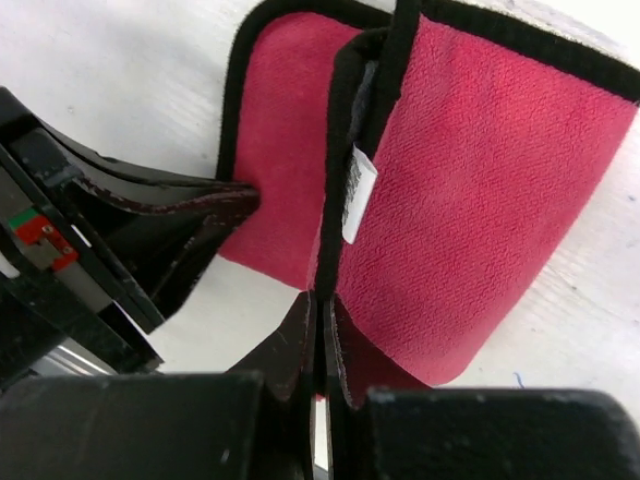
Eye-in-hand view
Operator: Please report the distance between the lens and pixel column 165, row 2. In inches, please. Return JSON.
Robot: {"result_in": 8}
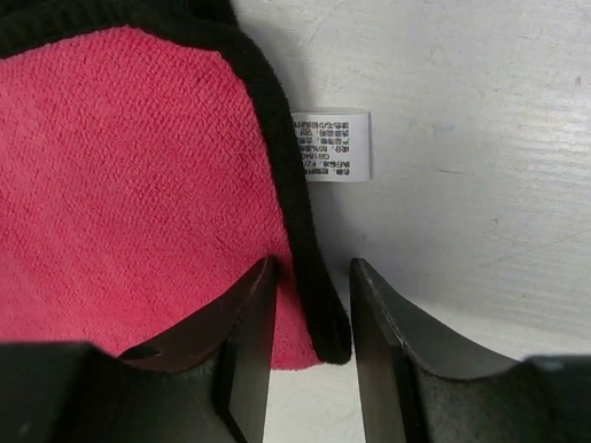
Operator: Please report the distance between the lens and pixel column 300, row 77. In inches, please. Return JSON.
Robot: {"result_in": 5}
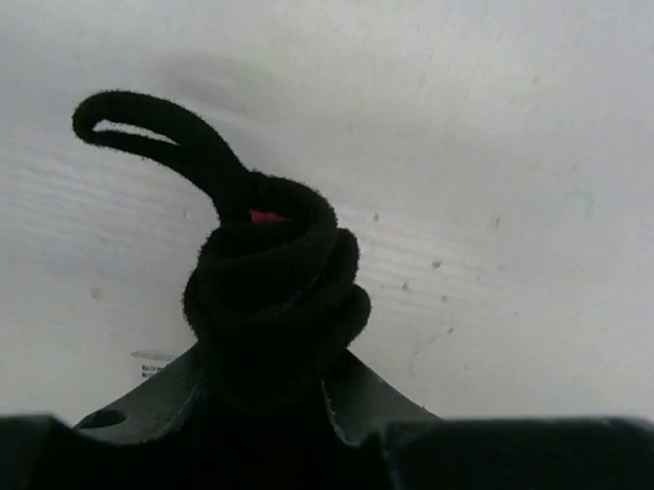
Operator: Please report the distance between the lens and pixel column 235, row 200. In inches, please. Return JSON.
Robot: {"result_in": 5}
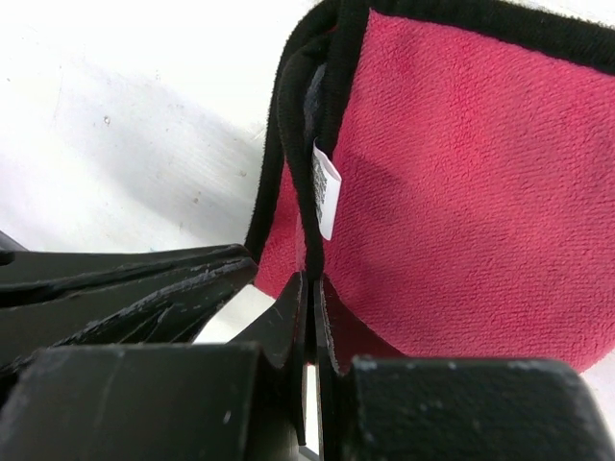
Operator: Please report the distance between the lens and pixel column 479, row 74. In inches, please. Return JSON.
Robot: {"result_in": 5}
